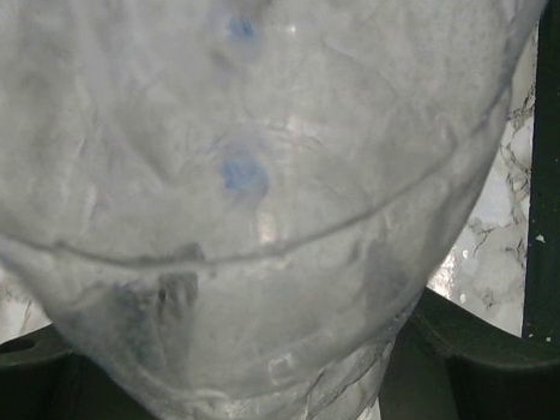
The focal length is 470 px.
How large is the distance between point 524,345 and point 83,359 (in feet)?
0.228

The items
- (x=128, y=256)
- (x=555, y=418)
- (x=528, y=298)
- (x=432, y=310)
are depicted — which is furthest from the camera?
(x=128, y=256)

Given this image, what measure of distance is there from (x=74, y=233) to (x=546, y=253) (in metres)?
0.297

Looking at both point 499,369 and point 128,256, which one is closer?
point 499,369

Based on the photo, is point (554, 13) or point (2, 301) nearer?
point (2, 301)

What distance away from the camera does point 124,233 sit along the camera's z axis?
12.35 inches

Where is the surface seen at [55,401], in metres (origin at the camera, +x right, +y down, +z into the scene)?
(-0.030, 0.026, 0.065)

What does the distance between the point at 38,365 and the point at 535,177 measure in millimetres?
291

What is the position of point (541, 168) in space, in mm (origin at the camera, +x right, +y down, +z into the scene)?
(162, -26, 282)

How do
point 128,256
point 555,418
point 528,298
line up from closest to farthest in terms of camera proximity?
point 555,418 → point 528,298 → point 128,256

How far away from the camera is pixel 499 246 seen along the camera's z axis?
0.263 metres

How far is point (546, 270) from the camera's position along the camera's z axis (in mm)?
266

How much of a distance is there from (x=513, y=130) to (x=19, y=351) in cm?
29.2

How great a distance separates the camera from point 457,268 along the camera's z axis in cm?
26.1

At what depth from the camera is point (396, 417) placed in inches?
3.96

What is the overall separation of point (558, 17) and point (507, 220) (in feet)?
0.531

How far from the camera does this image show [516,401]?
4.8 centimetres

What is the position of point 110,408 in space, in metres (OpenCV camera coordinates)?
(-0.029, 0.034, 0.083)

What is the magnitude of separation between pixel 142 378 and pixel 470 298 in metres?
0.207

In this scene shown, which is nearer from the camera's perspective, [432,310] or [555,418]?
[555,418]

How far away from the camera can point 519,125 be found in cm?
28.8

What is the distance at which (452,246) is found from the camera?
0.866 ft

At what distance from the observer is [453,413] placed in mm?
62
